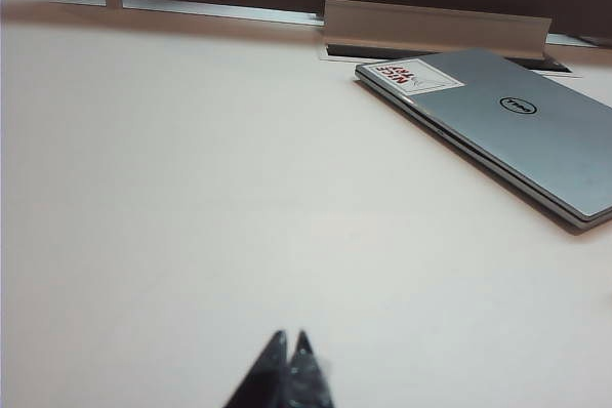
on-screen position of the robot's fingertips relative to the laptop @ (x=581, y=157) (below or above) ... below
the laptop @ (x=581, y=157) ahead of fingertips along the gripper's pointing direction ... 324 millimeters
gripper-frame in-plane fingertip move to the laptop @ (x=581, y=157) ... right: 236 millimeters / down: 129 millimeters
